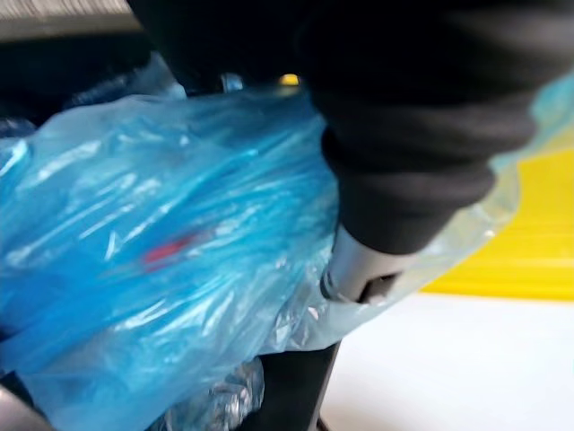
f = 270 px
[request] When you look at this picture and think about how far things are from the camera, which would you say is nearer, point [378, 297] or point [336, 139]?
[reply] point [336, 139]
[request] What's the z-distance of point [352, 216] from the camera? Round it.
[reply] 0.07 m
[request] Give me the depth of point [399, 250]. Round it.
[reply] 0.08 m
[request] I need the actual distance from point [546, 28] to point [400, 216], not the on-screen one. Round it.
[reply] 0.04 m
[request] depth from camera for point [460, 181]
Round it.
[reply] 0.06 m
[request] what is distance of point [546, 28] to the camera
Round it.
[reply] 0.04 m
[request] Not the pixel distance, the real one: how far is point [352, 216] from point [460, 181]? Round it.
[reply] 0.03 m
